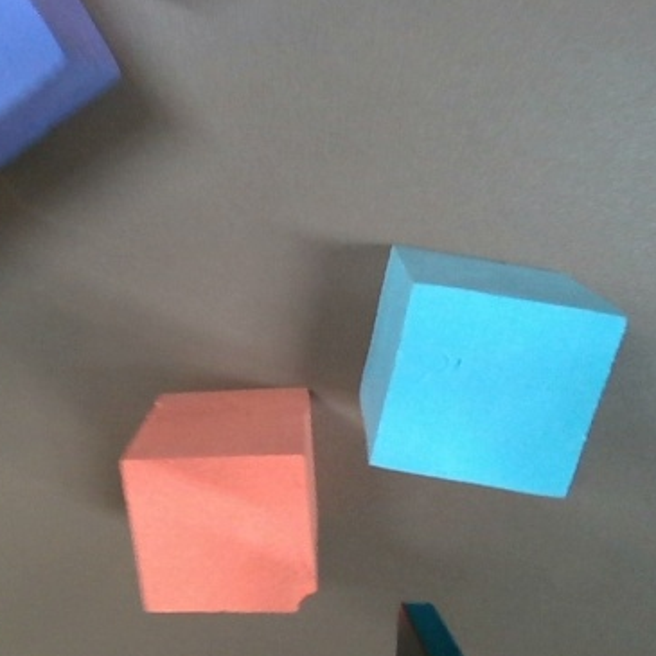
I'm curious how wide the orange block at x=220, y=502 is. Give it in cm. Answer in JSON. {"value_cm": 6.1}
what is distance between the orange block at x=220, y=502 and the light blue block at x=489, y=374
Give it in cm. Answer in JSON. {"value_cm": 9.1}
